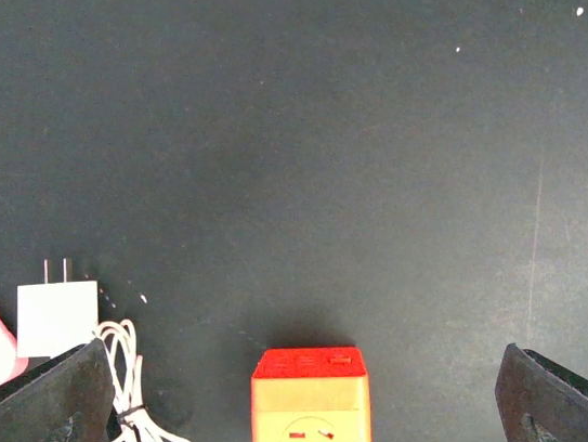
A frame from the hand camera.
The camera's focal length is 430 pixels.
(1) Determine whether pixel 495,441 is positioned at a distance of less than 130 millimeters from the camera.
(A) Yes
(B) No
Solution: (B)
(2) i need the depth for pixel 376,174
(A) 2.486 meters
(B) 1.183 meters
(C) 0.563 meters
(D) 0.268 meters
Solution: (D)
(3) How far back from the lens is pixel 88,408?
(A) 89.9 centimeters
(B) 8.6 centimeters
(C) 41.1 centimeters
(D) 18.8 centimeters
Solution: (B)
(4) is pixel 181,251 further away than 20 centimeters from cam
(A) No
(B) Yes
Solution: (B)
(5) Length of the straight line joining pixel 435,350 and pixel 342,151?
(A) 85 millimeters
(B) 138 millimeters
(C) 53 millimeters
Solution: (B)
